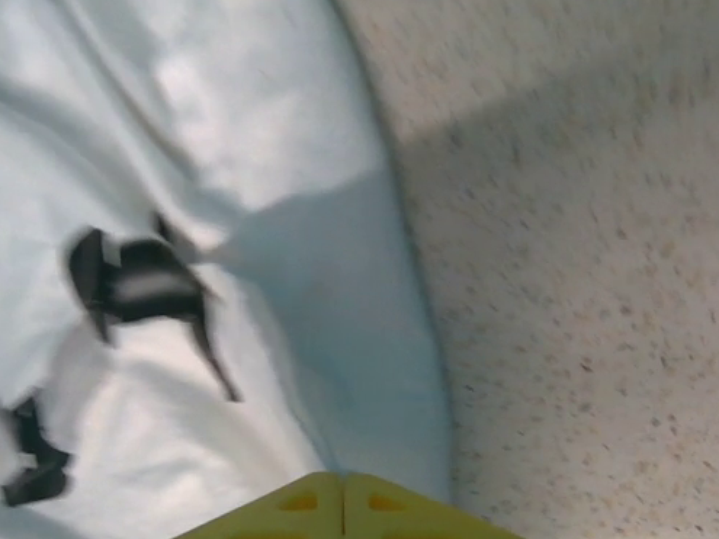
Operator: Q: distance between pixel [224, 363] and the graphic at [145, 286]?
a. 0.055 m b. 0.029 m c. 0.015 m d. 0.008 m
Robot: a
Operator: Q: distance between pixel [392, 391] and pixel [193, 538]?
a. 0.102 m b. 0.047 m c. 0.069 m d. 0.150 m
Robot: d
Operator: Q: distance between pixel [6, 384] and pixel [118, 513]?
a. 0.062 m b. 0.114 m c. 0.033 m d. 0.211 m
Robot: b
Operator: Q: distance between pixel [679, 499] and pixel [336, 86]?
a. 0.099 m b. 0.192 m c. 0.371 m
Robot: b
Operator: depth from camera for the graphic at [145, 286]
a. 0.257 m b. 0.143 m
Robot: a
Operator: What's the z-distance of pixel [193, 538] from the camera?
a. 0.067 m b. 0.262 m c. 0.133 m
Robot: a
